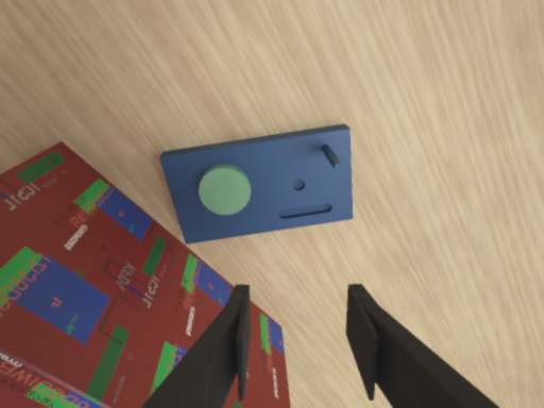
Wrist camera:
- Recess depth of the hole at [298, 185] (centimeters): 0.4
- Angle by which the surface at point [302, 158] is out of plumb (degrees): 90
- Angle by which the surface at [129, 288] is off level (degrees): 90
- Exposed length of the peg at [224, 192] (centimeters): 0.6
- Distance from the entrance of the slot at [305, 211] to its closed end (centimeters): 0.4
